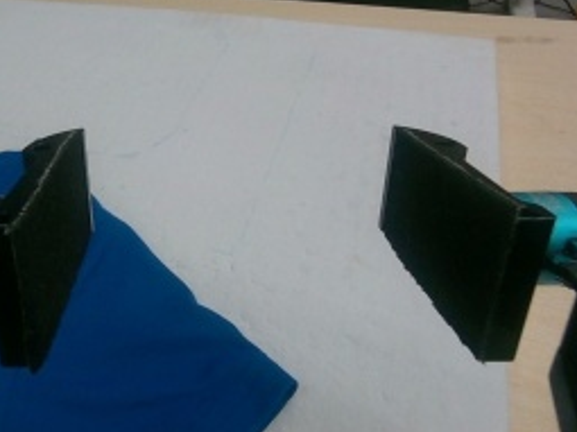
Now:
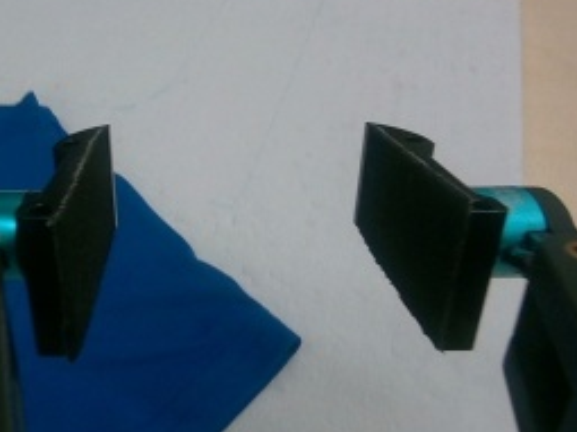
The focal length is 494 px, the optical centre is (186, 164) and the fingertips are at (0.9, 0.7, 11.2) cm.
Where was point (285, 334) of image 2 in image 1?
[282, 378]
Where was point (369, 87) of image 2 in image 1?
[358, 138]
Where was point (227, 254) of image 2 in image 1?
[226, 299]
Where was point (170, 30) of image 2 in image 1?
[170, 80]
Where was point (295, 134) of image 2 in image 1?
[289, 183]
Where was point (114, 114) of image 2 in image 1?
[116, 161]
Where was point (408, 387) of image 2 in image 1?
[398, 430]
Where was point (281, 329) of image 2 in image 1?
[278, 372]
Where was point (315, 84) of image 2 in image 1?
[307, 136]
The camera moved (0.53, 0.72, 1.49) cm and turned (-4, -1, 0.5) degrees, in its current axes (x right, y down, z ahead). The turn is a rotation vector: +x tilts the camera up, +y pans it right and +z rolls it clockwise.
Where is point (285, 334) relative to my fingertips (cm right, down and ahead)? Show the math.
Same point in image 1: (282, 378)
Lens distortion: small
Without the rotation = (282, 378) rotated by (4, 1, -0.5) degrees = (290, 338)
Disparity in x = 290 - 285 = 5 px, too small to triangulate
Depth by eye ≈ 18.3 cm
Right of the camera = (x - centre x) × depth / focal length = (285 - 186) × 18.3 / 494 = 3.7 cm
Down from the camera = (y - centre y) × depth / focal length = (334 - 164) × 18.3 / 494 = 6.3 cm
Offset = (right, down, depth) - fingertips = (3.7, 6.3, 18.3) - (0.9, 0.7, 11.2) = (2.8, 5.6, 7.1) cm
Between the fingers? no
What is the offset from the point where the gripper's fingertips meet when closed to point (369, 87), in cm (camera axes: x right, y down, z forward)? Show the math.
Same point in image 1: (358, 138)
Lens distortion: small, but there's too little parallax to triangulate reliably
Depth by eye ≈ 28.6 cm
Right of the camera = (x - centre x) × depth / focal length = (369 - 186) × 28.6 / 494 = 10.6 cm
Down from the camera = (y - centre y) × depth / focal length = (87 - 164) × 28.6 / 494 = -4.5 cm
Offset = (right, down, depth) - fingertips = (10.6, -4.5, 28.6) - (0.9, 0.7, 11.2) = (9.7, -5.2, 17.4) cm
Between the fingers? no
